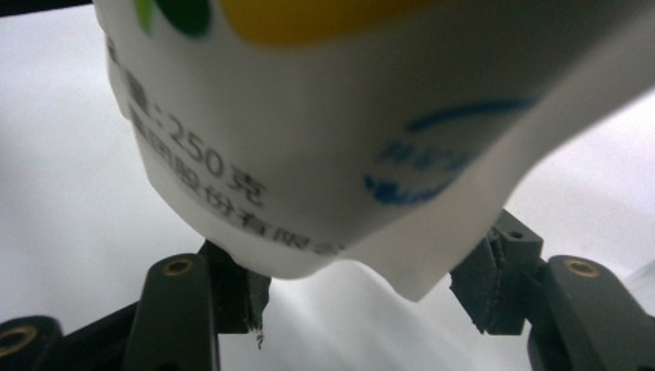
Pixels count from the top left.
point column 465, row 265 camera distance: 8.3 centimeters
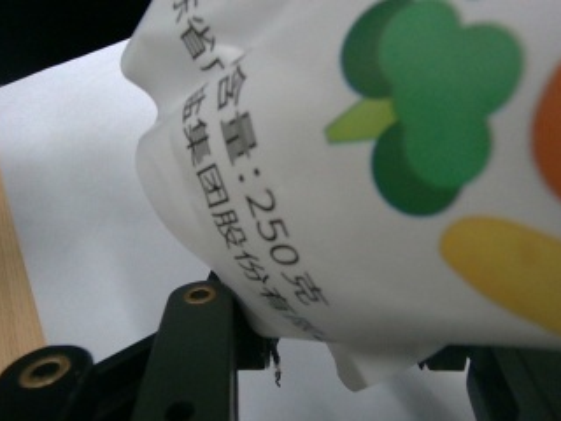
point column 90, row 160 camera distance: 23.8 centimeters
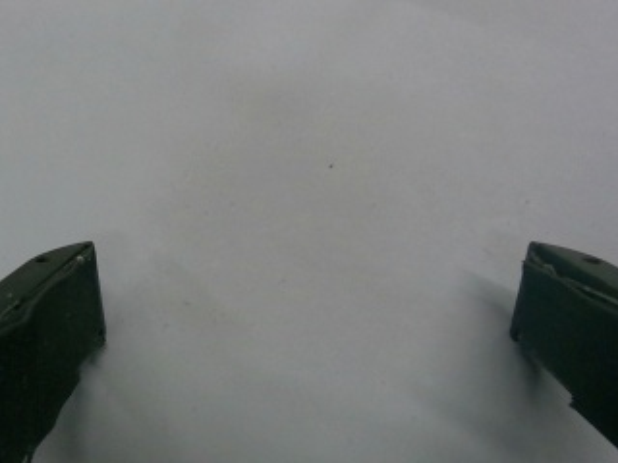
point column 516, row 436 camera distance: 9.4 centimeters
